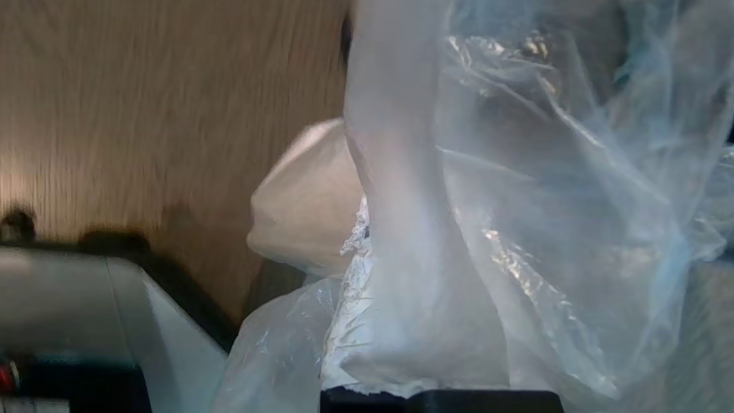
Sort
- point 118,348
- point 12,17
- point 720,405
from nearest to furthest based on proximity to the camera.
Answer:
point 118,348
point 12,17
point 720,405

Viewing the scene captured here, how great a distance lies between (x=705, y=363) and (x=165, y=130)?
38.86 inches

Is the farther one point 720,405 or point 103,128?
point 720,405

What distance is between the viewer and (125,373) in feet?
1.466

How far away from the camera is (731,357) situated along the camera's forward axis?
76.9cm

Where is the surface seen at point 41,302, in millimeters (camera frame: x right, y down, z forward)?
(-324, 95, 448)

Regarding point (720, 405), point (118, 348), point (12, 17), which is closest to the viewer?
point (118, 348)

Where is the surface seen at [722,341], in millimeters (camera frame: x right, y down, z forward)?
(627, 238, 767)

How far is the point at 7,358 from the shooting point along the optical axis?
0.448 m

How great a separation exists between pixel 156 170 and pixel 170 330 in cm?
32.0

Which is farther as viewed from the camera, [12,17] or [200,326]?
[12,17]

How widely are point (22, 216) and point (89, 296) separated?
18.2 centimetres

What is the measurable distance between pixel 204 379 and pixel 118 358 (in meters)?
0.087

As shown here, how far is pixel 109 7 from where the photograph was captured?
675 millimetres

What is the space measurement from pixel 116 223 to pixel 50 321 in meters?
0.261

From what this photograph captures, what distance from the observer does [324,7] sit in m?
0.684

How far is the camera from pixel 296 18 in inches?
26.89

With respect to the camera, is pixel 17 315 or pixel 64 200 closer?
pixel 17 315

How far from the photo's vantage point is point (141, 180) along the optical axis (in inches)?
26.90

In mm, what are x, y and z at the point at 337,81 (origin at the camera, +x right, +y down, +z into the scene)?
(-46, -191, 688)

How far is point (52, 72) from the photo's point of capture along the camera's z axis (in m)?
0.675

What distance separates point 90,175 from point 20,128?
0.124 metres

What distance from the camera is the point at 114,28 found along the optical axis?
2.217 feet
